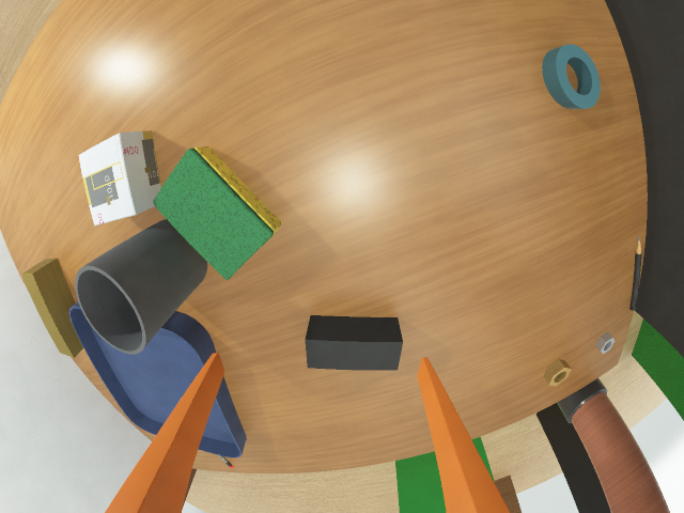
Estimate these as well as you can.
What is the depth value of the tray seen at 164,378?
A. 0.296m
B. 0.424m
A
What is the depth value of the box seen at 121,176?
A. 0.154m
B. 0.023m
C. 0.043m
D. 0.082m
A
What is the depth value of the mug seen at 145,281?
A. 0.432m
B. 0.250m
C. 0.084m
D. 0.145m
D
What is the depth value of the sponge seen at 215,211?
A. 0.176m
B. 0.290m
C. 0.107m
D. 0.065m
A
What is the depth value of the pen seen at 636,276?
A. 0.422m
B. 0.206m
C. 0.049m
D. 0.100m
B
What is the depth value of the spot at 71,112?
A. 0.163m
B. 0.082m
A
